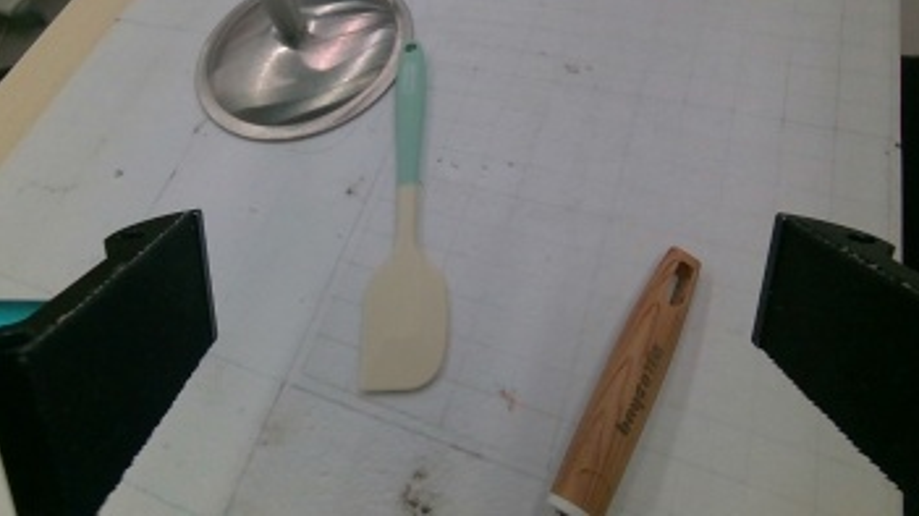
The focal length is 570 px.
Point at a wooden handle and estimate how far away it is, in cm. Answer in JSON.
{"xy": [621, 404], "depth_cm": 21.8}
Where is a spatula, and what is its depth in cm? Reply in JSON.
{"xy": [404, 318], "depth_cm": 27.2}
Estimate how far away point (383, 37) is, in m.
0.362
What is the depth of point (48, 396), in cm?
5.8
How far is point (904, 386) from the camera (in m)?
0.067
